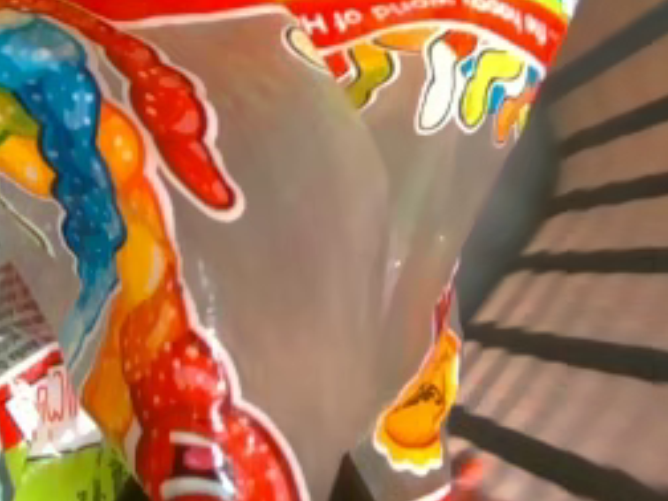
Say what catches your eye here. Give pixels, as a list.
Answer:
- candy bag [173, 78]

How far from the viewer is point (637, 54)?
0.990 feet

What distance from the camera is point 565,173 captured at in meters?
0.345

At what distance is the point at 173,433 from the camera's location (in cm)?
8.2

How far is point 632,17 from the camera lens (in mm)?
293

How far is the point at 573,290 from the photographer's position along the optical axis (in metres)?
0.301

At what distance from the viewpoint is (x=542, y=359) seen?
11.39 inches
